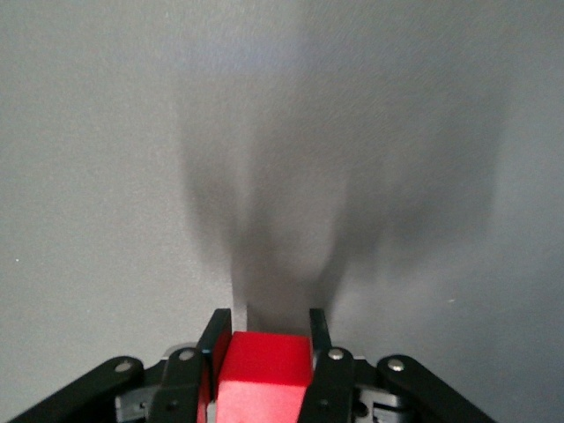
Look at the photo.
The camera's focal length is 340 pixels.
Please compute the straight-line distance between the spot at pixel column 443, row 238 and the spot at pixel column 329, row 317. (in cm)
6.8
Estimate the camera's range to the spot at pixel column 443, row 238. (in cm)
16.0
How far is the spot at pixel column 59, row 31 to the spot at pixel column 59, row 400? (in cm)
14.4
How far off is the spot at pixel column 102, row 390 from the spot at pixel column 195, row 349? (in cm)
3.1
The spot at pixel column 329, row 317 and the spot at pixel column 195, row 349: which of them is farther from the lens?
spot at pixel column 329, row 317
